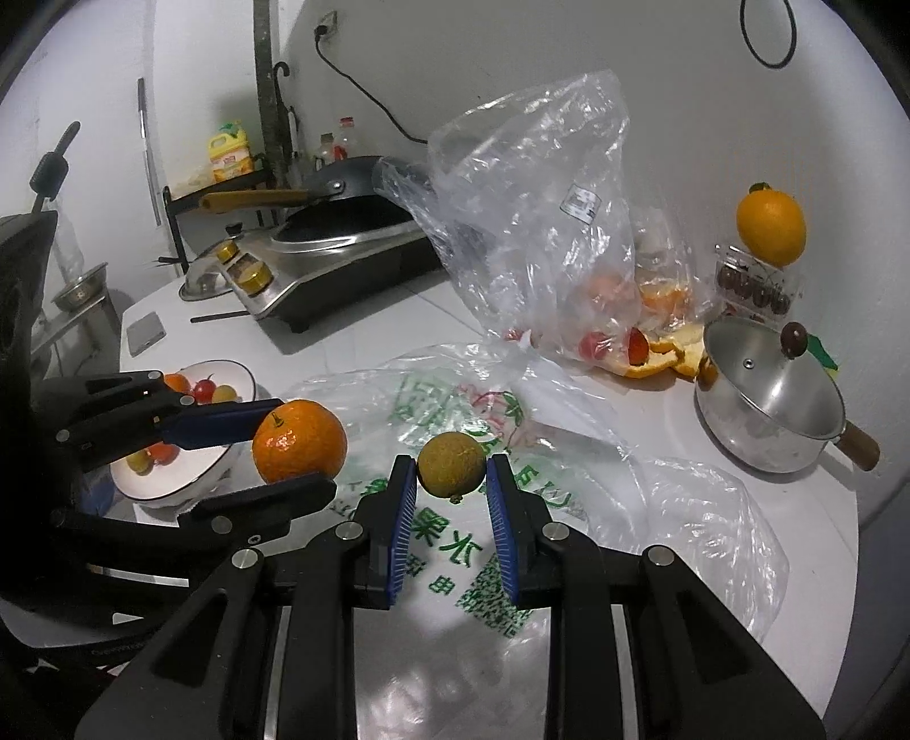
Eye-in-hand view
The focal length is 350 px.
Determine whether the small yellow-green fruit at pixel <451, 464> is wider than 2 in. No
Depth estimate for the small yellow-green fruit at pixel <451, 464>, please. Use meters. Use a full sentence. The small yellow-green fruit at pixel <451, 464> has a depth from the camera of 0.117 m.
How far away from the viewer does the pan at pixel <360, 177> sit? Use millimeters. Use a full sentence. From the viewpoint of this photo, the pan at pixel <360, 177> is 489 mm away.
